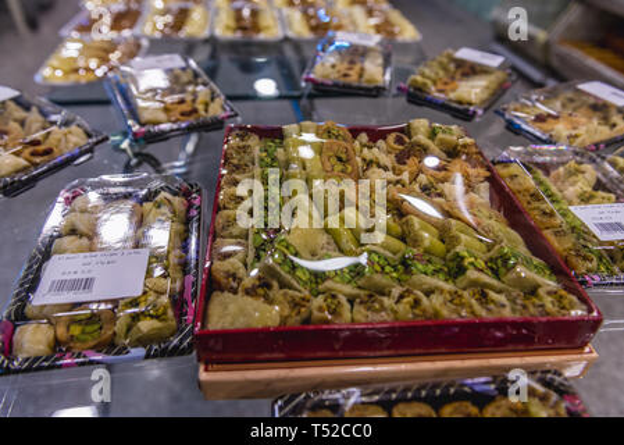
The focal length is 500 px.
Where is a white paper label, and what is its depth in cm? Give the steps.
Pixel: (92, 277)
Opposite edges: (36, 289), (146, 267)
Size in the image = sqrt((146 - 36)^2 + (289 - 267)^2) = 112 px
True size ≈ 6.1 cm
Depth = focal length * true size / size in the image = 500 * 6.1 / 112 = 27.2 cm
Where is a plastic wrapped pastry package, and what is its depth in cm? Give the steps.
Pixel: (370, 239)
Opposite edges: (211, 234), (553, 253)
Size in the image = sqrt((553 - 211)^2 + (253 - 234)^2) = 343 px
True size ≈ 19.5 cm
Depth = focal length * true size / size in the image = 500 * 19.5 / 343 = 28.4 cm
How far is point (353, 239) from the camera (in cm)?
28.6
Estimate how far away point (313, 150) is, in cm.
33.4
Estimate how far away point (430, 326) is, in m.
0.238
